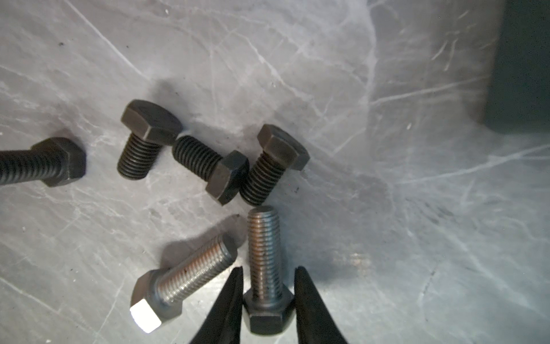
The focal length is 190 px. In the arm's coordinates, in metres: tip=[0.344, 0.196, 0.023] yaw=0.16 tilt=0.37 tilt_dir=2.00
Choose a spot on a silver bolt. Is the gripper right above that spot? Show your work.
Silver bolt: pixel (264, 238)
Going straight down, the gripper lands at: (266, 277)
Error right in the image ≈ -0.001 m
Error up in the image ≈ 0.020 m
Image right, in the arm's axes = (cos(yaw), sin(yaw)) = (cos(0.16), sin(0.16)) = (0.987, 0.159)
Image up, in the arm's axes = (-sin(yaw), cos(yaw)) = (-0.159, 0.987)
Move = error right × image right + error up × image up = -0.001 × (0.987, 0.159) + 0.020 × (-0.159, 0.987) = (-0.004, 0.020) m
New position = tip + move = (0.344, 0.196) + (-0.004, 0.020) = (0.340, 0.216) m
Length of the move = √((-0.004)² + 0.020²) = 0.02040 m
Lined up (within 0.02 m)? 0.02040 ≥ 0.02, so no
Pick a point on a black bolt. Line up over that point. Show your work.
Black bolt: pixel (41, 162)
Going straight down, the gripper lands at: (266, 277)
Error right in the image ≈ -0.104 m
Error up in the image ≈ 0.052 m
Image right, in the arm's axes = (cos(yaw), sin(yaw)) = (cos(0.16), sin(0.16)) = (0.987, 0.159)
Image up, in the arm's axes = (-sin(yaw), cos(yaw)) = (-0.159, 0.987)
Move = error right × image right + error up × image up = -0.104 × (0.987, 0.159) + 0.052 × (-0.159, 0.987) = (-0.111, 0.035) m
New position = tip + move = (0.344, 0.196) + (-0.111, 0.035) = (0.233, 0.231) m
Length of the move = √((-0.111)² + 0.035²) = 0.116 m
Lined up to begin with (within 0.02 m)? 0.116 ≥ 0.02, so no
